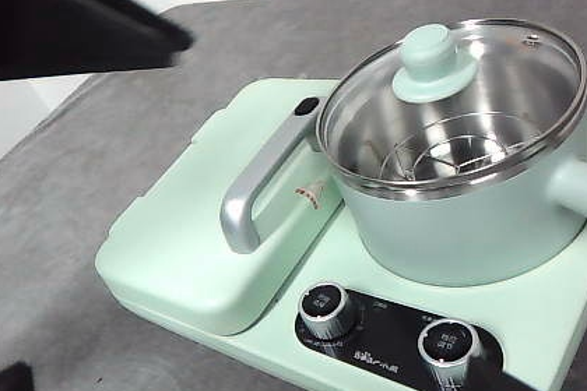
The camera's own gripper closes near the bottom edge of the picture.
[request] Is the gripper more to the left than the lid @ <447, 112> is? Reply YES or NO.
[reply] YES.
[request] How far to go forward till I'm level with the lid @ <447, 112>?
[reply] Around 11.0 inches.
